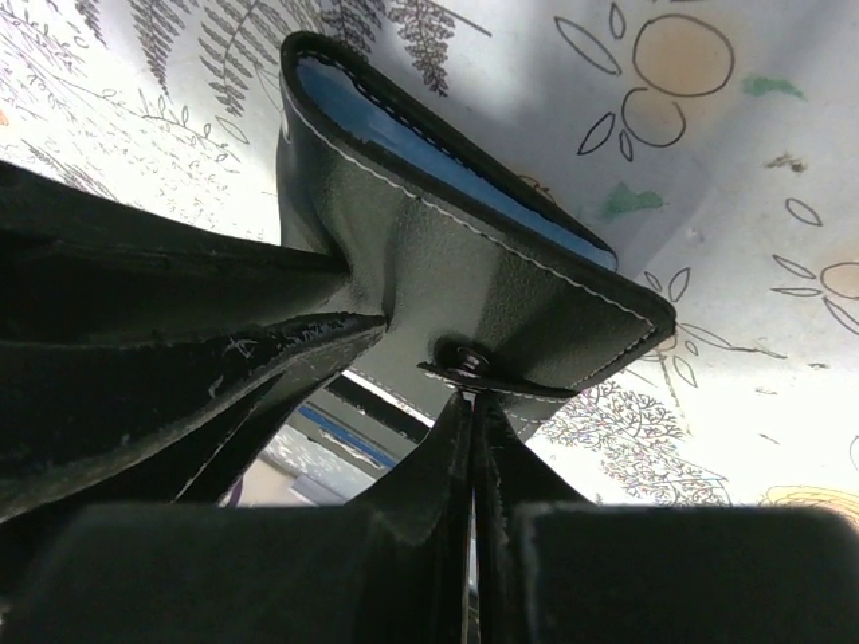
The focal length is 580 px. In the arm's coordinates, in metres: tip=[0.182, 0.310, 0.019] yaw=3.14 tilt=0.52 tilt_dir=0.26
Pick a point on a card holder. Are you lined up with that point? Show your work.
Card holder: pixel (467, 269)
Going straight down, the gripper lands at: (507, 346)
Gap right in the image: about -0.003 m
Gap up in the image: about 0.049 m
Image right, in the arm's axes = (cos(yaw), sin(yaw)) = (cos(3.14), sin(3.14)) = (-1.000, 0.002)
Image up, in the arm's axes = (-sin(yaw), cos(yaw)) = (-0.002, -1.000)
Move = gap right * image right + gap up * image up = -0.003 * (-1.000, 0.002) + 0.049 * (-0.002, -1.000) = (0.003, -0.049) m
Goal = tip + move = (0.182, 0.310) + (0.003, -0.049) = (0.185, 0.261) m
Length of the move = sqrt(0.003^2 + (-0.049)^2) = 0.049 m
Lined up (within 0.02 m)? 0.049 >= 0.02, so no
